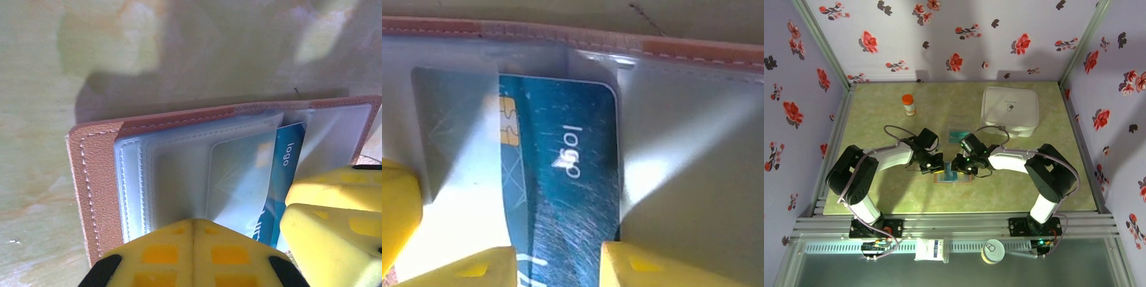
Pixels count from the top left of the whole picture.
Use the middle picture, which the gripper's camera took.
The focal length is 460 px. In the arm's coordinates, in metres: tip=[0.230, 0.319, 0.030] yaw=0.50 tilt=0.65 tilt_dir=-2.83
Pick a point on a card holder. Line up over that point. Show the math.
Card holder: pixel (757, 158)
Going straight down, the gripper lands at: (583, 242)
Gap right in the picture ≈ 0.032 m
Gap up in the picture ≈ 0.027 m
Picture right, in the arm's axes = (cos(yaw), sin(yaw)) = (cos(0.50), sin(0.50)) = (0.878, 0.479)
Picture up, in the arm's axes = (-sin(yaw), cos(yaw)) = (-0.479, 0.878)
Move = gap right · picture right + gap up · picture up = 0.032 · (0.878, 0.479) + 0.027 · (-0.479, 0.878) = (0.015, 0.039) m
Target = tip + move = (0.230, 0.319) + (0.015, 0.039) = (0.245, 0.358) m
Length of the move = √(0.015² + 0.039²) = 0.042 m
Lined up before the move (within 0.02 m)? 0.042 ≥ 0.02, so no
